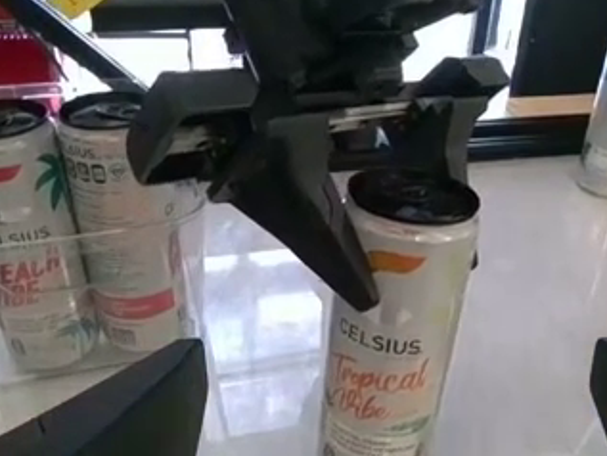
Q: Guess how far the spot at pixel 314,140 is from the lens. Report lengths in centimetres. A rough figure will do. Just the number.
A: 24
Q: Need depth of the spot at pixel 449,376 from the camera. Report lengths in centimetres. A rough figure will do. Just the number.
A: 40
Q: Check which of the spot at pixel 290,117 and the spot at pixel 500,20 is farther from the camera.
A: spot at pixel 500,20
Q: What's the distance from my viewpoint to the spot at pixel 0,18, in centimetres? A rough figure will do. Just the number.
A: 194
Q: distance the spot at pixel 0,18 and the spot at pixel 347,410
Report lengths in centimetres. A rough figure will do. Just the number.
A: 203
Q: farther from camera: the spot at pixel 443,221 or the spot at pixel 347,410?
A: spot at pixel 347,410
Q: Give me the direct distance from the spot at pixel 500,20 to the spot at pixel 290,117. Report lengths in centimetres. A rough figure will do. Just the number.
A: 263
